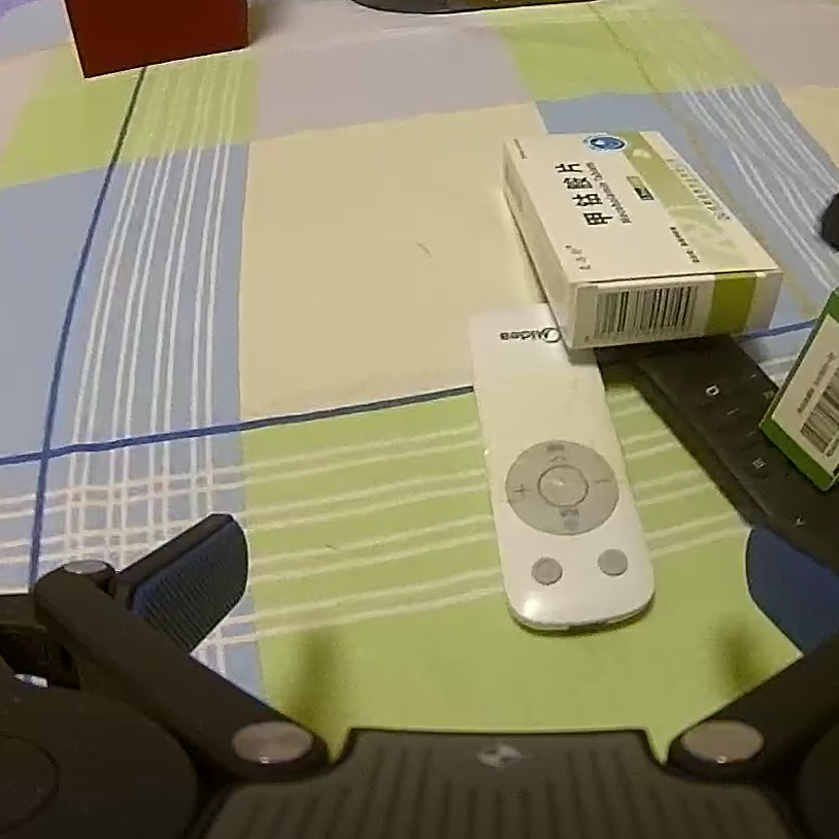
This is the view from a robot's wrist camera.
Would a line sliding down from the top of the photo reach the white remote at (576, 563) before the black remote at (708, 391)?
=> No
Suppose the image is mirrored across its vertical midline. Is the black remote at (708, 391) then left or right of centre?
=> Left
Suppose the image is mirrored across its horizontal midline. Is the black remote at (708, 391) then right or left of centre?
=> Right
